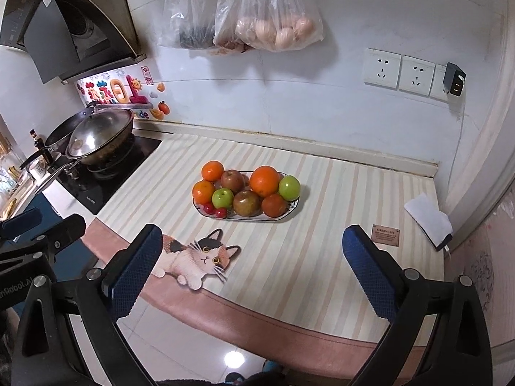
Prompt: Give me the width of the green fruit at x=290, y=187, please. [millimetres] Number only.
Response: 51

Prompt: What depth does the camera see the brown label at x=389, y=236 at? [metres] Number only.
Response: 0.432

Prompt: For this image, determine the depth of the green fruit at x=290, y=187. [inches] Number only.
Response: 19.9

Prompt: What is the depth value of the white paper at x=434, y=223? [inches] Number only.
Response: 15.9

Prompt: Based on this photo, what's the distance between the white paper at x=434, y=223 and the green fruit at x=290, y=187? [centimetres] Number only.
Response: 39.5

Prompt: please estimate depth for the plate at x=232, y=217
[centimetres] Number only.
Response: 53.9

